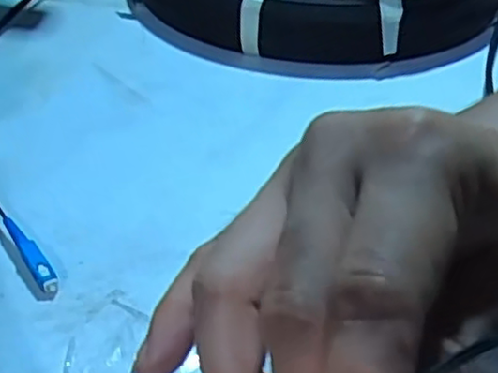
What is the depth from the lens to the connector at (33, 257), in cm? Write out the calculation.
Edge pixels: (5, 216), (54, 295)
Actual size parallel to the image plane ≈ 4.2 cm
Size in pixels = √((54 - 5)² + (295 - 216)²) = 93 px
Focal length ≈ 670 px
Distance = focal length × actual size / size in pixels = 670 × 4.2 / 93 = 30.3 cm
